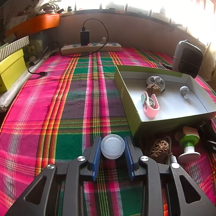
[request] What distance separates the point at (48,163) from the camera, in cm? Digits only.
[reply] 9.9
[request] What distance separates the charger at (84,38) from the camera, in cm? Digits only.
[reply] 34.6
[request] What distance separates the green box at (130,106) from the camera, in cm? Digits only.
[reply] 13.3
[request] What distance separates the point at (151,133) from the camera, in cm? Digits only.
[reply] 12.7
